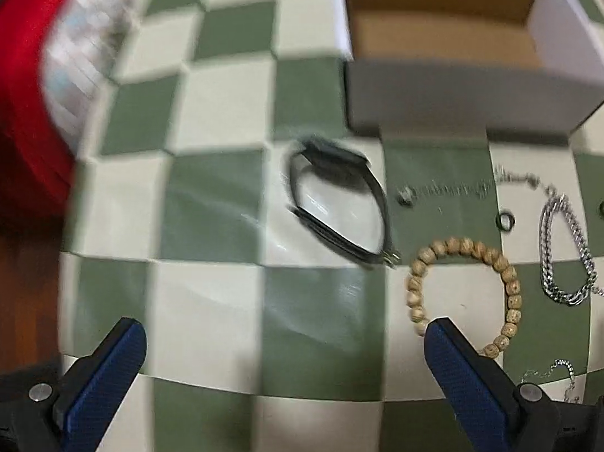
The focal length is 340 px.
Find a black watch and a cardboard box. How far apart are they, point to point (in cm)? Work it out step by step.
Black watch: pixel (331, 161), depth ≈ 18.7 cm
Cardboard box: pixel (454, 43), depth ≈ 22.0 cm
Gap in the image plane ≈ 15.4 cm
Depth gap = 22.0 - 18.7 = 3.3 cm
Straight-line distance = sqrt(gap in the image plane^2 + depth gap^2) = sqrt(15.4^2 + 3.3^2) = 15.7 cm
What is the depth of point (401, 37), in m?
0.229
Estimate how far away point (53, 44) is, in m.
0.287
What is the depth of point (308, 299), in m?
0.198
